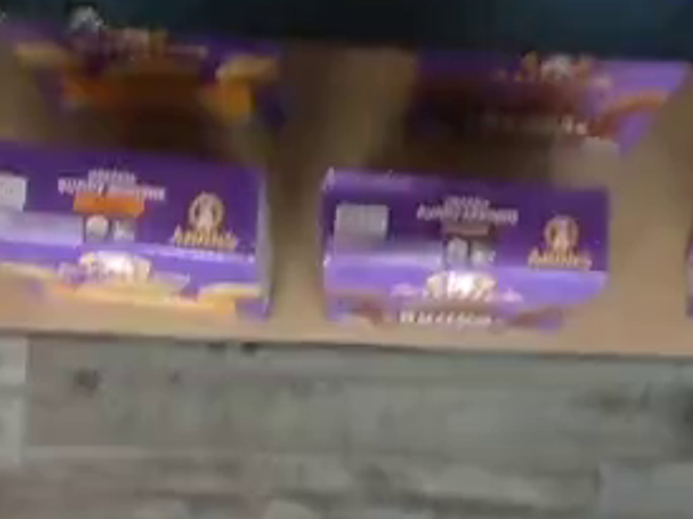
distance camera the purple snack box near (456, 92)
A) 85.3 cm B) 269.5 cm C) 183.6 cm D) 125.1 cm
A
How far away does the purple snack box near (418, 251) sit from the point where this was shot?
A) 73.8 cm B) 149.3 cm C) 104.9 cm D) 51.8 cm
A
